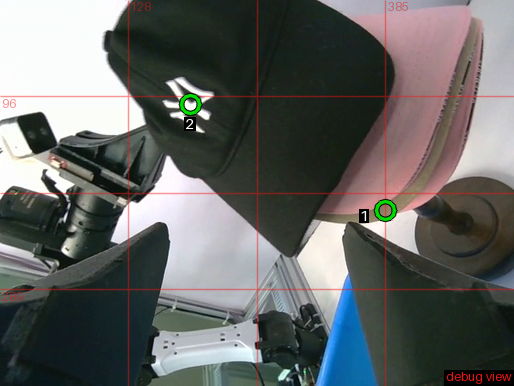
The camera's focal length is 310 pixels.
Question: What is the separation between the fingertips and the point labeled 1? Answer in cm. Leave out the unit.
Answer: 10.2

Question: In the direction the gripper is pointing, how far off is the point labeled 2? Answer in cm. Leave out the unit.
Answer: 8.9

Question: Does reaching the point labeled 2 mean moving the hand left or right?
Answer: left

